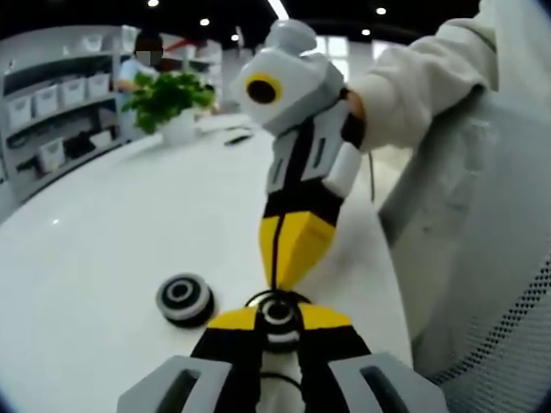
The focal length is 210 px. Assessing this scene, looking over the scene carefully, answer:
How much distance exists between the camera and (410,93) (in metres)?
0.163

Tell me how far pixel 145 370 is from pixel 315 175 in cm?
17.4

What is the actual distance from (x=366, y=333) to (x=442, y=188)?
0.163 m

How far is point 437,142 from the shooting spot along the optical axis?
18.7cm

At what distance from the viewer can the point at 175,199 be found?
30.9cm

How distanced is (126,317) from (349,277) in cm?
19.2

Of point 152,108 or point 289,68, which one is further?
point 152,108

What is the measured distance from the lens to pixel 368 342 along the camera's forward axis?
11.2 cm

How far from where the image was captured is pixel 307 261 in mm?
121

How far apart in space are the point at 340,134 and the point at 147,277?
0.666 ft

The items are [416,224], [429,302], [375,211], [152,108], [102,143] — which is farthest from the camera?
[102,143]

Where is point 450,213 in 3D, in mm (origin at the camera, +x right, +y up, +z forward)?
(167, -6, 154)

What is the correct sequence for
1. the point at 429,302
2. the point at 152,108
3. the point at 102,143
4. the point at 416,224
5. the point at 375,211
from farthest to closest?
the point at 102,143, the point at 152,108, the point at 375,211, the point at 416,224, the point at 429,302

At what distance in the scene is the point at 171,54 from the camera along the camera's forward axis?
2492 millimetres

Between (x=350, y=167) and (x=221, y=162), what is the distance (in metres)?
0.380

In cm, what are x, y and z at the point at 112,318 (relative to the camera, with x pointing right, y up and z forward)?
(-13.8, -9.5, 12.3)

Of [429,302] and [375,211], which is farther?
[375,211]

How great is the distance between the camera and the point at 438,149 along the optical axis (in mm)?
184

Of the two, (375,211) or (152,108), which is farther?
(152,108)

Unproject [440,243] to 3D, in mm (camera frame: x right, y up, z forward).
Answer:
(157, -34, 156)

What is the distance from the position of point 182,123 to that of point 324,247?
2.449ft

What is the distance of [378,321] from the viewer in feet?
0.411

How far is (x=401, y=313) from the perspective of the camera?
0.127 metres
